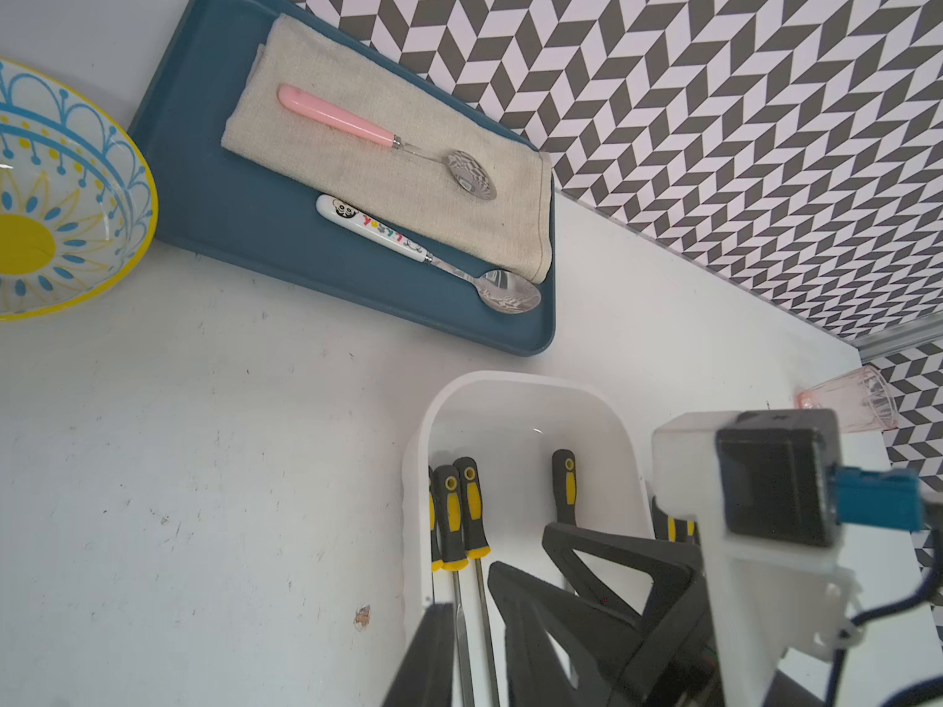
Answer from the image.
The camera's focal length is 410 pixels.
What is the true length of the cloth, not its size in pixels? Give it in cm. Digits only. 28.0
Find the depth of the blue tray. Give it in cm. Digits only. 29.1
From where this photo was taken, how far away is the cloth? Give it in cm. Digits only. 35.1
